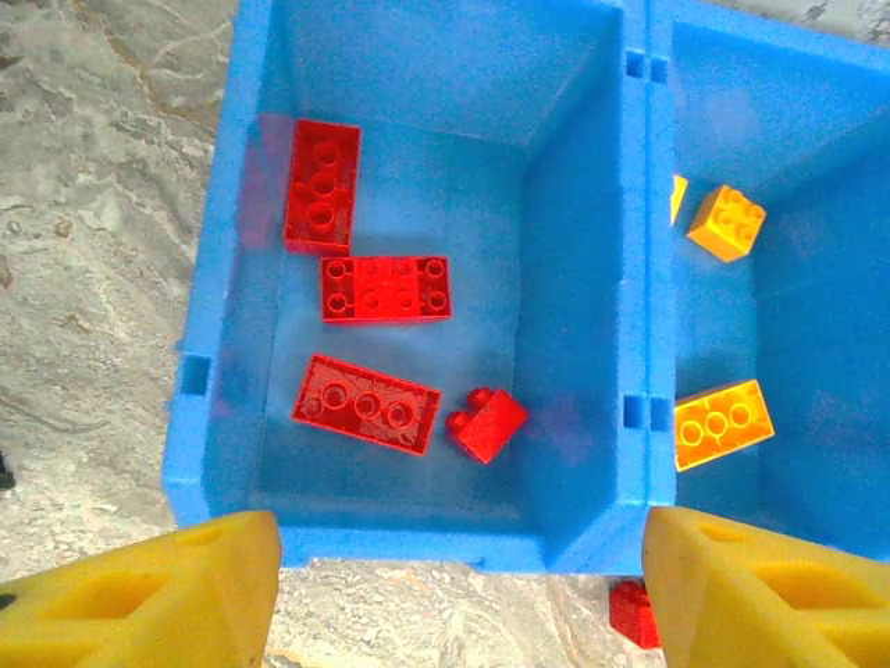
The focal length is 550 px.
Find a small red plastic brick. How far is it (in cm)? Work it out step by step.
Location: (348, 400)
Edge pixels: (302, 386), (433, 423)
Size in the image = √((433 - 302)² + (423 - 386)²) = 136 px
Physical size ≈ 6.5 cm
Distance from the camera = focal length · physical size / size in the image = 550 · 6.5 / 136 = 26.3 cm
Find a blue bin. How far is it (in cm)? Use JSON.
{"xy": [518, 124], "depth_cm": 29.7}
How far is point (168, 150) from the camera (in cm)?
28.0
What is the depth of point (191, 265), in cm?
27.3
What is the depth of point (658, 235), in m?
0.201
